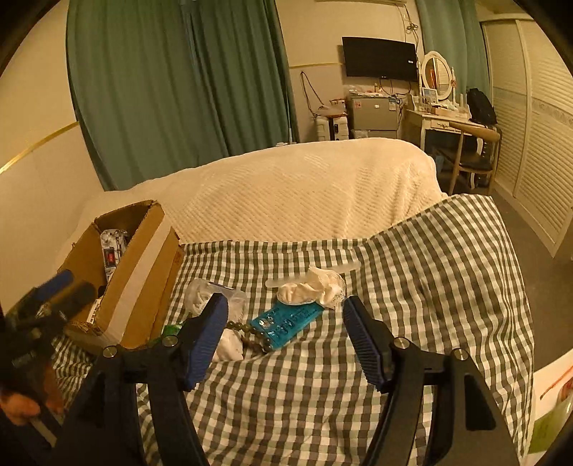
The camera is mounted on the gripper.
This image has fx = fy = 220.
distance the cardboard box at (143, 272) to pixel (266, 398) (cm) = 25.0
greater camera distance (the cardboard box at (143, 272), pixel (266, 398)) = cardboard box at (143, 272)
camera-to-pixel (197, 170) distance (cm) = 66.5
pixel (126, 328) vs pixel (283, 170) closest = pixel (126, 328)
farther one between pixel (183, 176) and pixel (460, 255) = pixel (183, 176)
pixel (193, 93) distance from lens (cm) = 162.6
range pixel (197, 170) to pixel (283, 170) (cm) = 32.8
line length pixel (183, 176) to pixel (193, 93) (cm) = 163.3
